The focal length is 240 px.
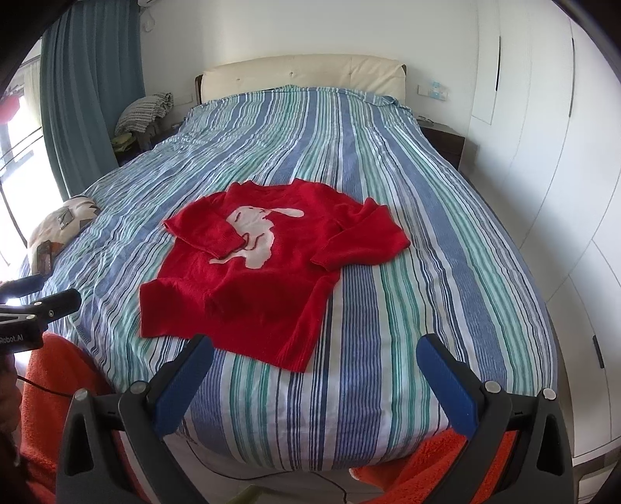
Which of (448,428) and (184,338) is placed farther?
(184,338)

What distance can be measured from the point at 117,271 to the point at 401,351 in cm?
56.1

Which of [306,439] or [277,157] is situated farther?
[277,157]

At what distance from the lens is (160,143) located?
1.309 metres

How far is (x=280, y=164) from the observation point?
71.2 cm

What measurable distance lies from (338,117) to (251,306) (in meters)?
1.285

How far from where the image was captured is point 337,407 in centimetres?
24.3

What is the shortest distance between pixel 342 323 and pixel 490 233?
427mm

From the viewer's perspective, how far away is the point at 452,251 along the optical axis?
40.7 centimetres

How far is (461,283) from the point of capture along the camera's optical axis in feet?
1.160

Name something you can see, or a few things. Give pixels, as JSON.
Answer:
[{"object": "orange rug", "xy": [427, 468]}]

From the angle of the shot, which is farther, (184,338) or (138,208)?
(138,208)

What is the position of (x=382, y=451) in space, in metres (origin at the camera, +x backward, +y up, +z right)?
(-0.226, -0.235, 0.089)

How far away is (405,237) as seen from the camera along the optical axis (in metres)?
0.417

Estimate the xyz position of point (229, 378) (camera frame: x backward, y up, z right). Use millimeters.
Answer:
(-266, -143, -105)

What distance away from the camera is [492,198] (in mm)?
1298

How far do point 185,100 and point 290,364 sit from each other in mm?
2534

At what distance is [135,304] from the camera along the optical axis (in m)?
0.338
